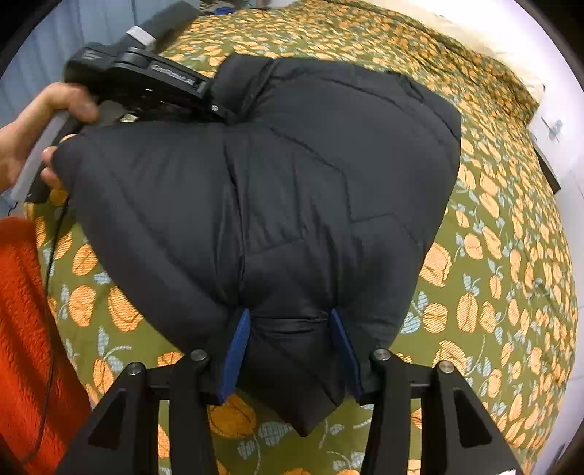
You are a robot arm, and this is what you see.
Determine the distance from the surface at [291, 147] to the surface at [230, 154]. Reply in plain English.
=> Best guess: 3.6 centimetres.
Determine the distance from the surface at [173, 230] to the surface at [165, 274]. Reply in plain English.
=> Best guess: 2.2 centimetres.
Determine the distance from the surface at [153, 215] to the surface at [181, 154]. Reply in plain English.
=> Best guess: 3.9 centimetres.
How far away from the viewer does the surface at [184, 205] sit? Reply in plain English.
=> It's roughly 10.2 centimetres from the lens.
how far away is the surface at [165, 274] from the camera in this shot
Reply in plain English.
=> Maybe 9.8 centimetres.
